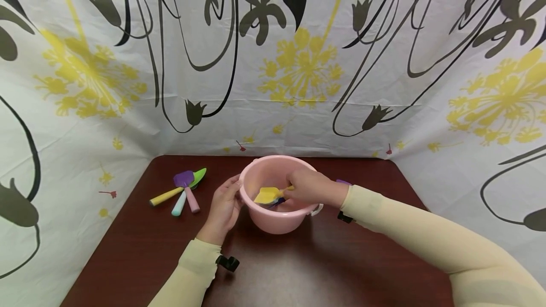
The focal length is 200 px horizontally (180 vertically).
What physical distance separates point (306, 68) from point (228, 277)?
2.119 ft

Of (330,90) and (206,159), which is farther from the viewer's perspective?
(206,159)

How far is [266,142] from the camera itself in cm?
77.8

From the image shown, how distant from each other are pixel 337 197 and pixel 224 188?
0.274 meters

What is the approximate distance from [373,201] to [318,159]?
0.532 meters

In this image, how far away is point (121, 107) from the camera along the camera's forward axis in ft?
1.908

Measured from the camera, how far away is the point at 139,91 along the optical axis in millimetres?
589

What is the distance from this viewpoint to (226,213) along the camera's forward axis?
47.2 centimetres

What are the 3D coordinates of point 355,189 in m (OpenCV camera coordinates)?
(0.169, 0.078, 0.395)

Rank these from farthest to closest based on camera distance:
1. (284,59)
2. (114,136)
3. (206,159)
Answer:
(206,159), (114,136), (284,59)

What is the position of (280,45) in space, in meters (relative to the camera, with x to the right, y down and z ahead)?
(0.032, -0.305, 0.519)

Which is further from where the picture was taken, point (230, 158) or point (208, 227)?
point (230, 158)

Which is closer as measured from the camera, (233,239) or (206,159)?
(233,239)

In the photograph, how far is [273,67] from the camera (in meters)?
0.560

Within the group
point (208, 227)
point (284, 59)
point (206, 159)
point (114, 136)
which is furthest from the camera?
point (206, 159)

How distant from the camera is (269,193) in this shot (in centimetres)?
60.0

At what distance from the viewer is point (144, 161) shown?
2.473 feet

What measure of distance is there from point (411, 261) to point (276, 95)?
0.643 meters

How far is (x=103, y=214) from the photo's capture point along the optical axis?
0.569 meters

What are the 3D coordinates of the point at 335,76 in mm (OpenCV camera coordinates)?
(193, -246, 590)

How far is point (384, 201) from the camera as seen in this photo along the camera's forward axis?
370 millimetres

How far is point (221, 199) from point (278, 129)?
0.362 meters

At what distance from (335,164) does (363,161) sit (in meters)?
0.120
